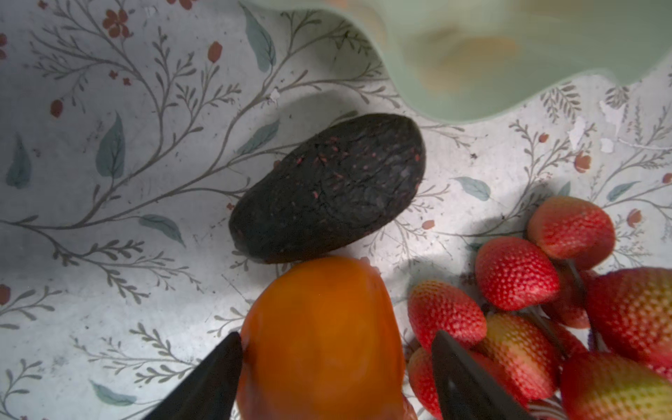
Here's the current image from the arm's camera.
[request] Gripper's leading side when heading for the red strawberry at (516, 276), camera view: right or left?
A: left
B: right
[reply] B: right
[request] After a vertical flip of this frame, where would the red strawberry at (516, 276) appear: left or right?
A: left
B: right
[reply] B: right
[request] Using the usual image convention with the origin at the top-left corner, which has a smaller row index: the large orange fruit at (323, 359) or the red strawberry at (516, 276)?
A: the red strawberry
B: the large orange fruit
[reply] A: the red strawberry
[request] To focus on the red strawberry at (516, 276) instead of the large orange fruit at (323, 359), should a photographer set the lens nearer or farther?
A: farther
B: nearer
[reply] A: farther
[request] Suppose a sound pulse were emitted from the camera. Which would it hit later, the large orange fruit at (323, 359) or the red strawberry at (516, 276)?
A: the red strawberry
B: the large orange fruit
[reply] A: the red strawberry
